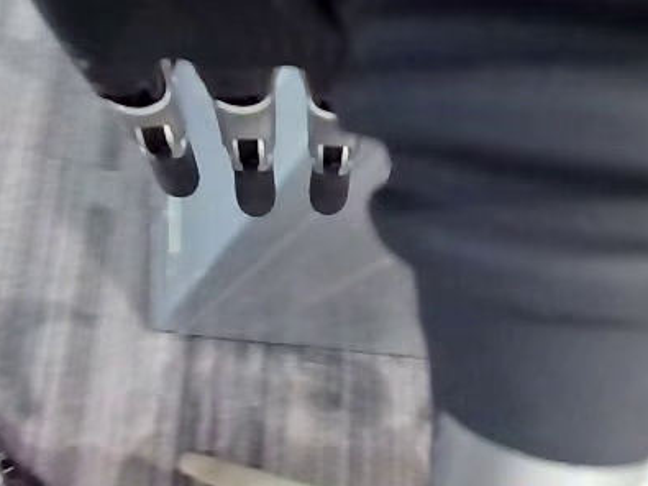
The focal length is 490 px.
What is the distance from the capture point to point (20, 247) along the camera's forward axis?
0.555m

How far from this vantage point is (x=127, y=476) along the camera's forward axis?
0.540 meters

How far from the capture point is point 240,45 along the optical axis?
80 mm

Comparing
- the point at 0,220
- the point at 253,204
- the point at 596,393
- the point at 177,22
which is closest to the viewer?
the point at 596,393

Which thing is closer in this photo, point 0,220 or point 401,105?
point 401,105

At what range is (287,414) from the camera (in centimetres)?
63.3

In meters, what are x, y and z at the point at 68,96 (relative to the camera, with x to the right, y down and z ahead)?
(-0.313, -0.178, 0.620)

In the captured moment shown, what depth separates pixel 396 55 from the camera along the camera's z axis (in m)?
0.057

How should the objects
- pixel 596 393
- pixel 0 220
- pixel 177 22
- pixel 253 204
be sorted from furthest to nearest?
pixel 0 220, pixel 253 204, pixel 177 22, pixel 596 393

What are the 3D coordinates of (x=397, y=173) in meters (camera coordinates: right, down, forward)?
(0.010, -0.009, 0.065)

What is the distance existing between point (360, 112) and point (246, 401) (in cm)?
60.1

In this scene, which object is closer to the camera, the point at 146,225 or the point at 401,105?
the point at 401,105

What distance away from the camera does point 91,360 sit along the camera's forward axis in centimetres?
55.6

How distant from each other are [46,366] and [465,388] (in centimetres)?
58.4

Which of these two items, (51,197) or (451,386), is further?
(51,197)

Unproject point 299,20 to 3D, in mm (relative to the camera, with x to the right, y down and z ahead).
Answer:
(-3, -29, 68)

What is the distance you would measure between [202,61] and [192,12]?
0.011 metres

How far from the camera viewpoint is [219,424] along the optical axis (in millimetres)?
595

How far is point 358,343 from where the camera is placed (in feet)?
1.959

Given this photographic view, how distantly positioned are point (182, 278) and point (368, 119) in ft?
1.582

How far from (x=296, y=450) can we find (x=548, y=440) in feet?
2.033

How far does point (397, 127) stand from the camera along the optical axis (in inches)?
2.37

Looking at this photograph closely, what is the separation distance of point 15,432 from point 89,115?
0.375 m
